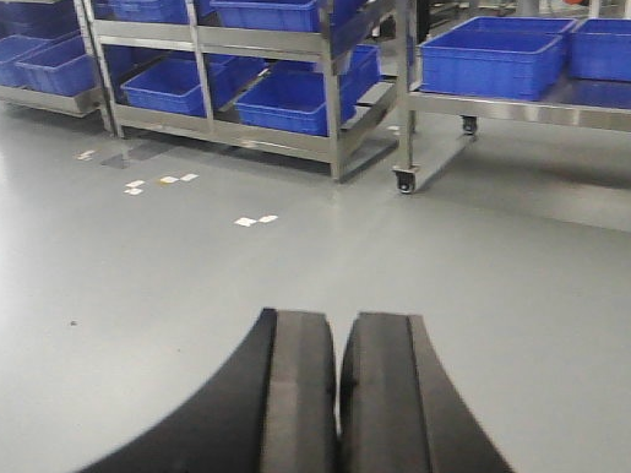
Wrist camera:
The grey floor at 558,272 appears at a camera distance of 1.69 meters.
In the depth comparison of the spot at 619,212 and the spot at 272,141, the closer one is the spot at 619,212.
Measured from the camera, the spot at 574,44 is 2.06 meters away.
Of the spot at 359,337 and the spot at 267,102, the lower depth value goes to the spot at 359,337.
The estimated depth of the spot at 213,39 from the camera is 2.35 meters.
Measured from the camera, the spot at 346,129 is 2.37 meters away.
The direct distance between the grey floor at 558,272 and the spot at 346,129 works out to 1.02 meters.
